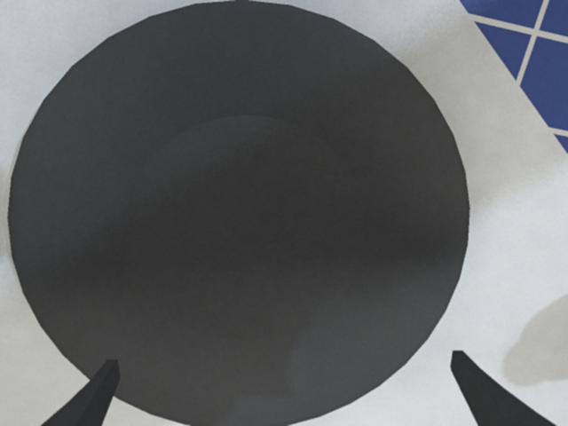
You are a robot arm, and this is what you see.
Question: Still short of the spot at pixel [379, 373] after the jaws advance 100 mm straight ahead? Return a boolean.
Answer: False

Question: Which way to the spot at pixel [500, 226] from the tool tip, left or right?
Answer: right

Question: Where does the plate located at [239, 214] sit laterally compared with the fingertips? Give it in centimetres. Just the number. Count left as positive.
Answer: 1.8

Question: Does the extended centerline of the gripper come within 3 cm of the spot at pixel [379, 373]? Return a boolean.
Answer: False

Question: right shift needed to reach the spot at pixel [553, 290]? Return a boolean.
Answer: True

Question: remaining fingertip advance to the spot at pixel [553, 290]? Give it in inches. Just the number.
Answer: 2.9

